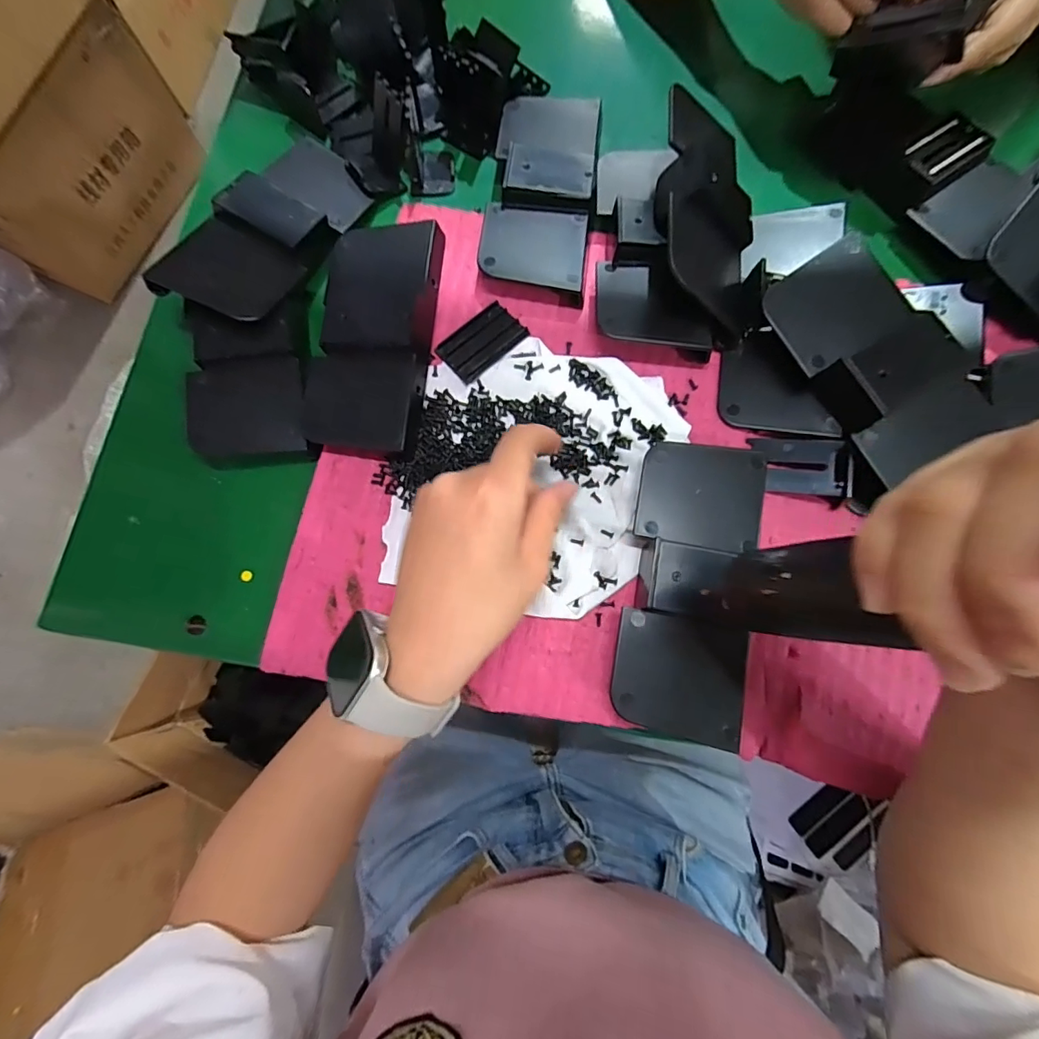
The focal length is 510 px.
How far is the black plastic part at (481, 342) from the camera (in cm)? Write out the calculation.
Edge pixels: (449, 368), (513, 316)
Actual span: about 5.5 cm
Span in the image = sqrt((513 - 449)^2 + (368 - 316)^2) = 82 px
Distance = focal length * actual span / span in the image = 510 * 5.5 / 82 = 34.2 cm
